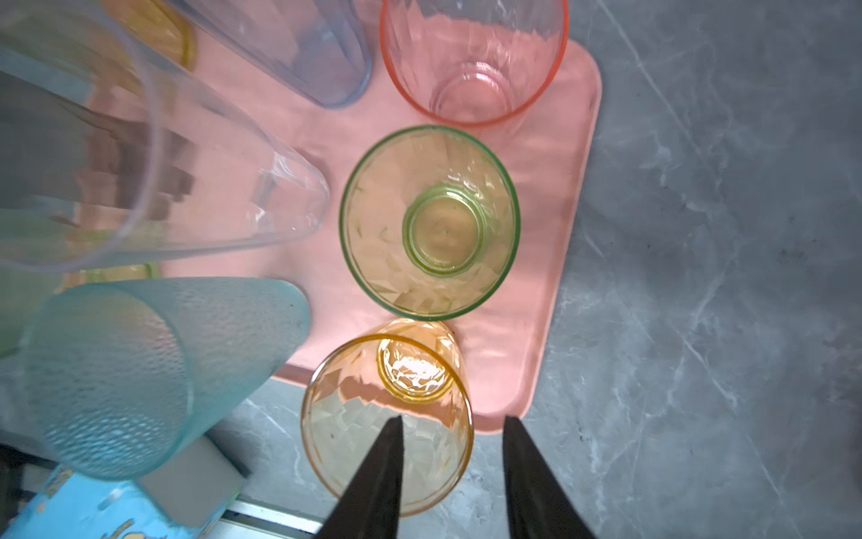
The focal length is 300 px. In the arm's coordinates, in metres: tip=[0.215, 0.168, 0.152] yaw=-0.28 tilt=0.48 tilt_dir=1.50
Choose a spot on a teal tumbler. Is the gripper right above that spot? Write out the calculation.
Teal tumbler: pixel (148, 356)
Going straight down, the gripper lands at: (465, 330)
Gap right in the picture ~ -0.121 m
Gap up in the picture ~ 0.014 m, after correcting for the viewing angle (in raw pixels, the point is below the landing spot)
Picture right, in the arm's axes = (cos(yaw), sin(yaw)) = (cos(-0.28), sin(-0.28)) = (0.961, -0.276)
Picture up, in the arm's axes = (-sin(yaw), cos(yaw)) = (0.276, 0.961)
Move = gap right * picture right + gap up * picture up = -0.121 * (0.961, -0.276) + 0.014 * (0.276, 0.961) = (-0.112, 0.047) m
Goal = tip + move = (0.215, 0.168) + (-0.112, 0.047) = (0.103, 0.215) m
Length of the move = sqrt((-0.112)**2 + 0.047**2) = 0.121 m
Lined up (within 0.02 m)? 0.121 >= 0.02, so no
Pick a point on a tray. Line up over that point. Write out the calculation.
Tray: pixel (501, 333)
Going straight down, the gripper lands at: (465, 330)
Gap right in the picture ~ 0.027 m
Gap up in the picture ~ -0.003 m
Picture right, in the arm's axes = (cos(yaw), sin(yaw)) = (cos(-0.28), sin(-0.28)) = (0.961, -0.276)
Picture up, in the arm's axes = (-sin(yaw), cos(yaw)) = (0.276, 0.961)
Move = gap right * picture right + gap up * picture up = 0.027 * (0.961, -0.276) + (-0.003) * (0.276, 0.961) = (0.025, -0.010) m
Goal = tip + move = (0.215, 0.168) + (0.025, -0.010) = (0.240, 0.158) m
Length of the move = sqrt(0.025**2 + (-0.010)**2) = 0.027 m
Lined up already (within 0.02 m)? 0.027 >= 0.02, so no
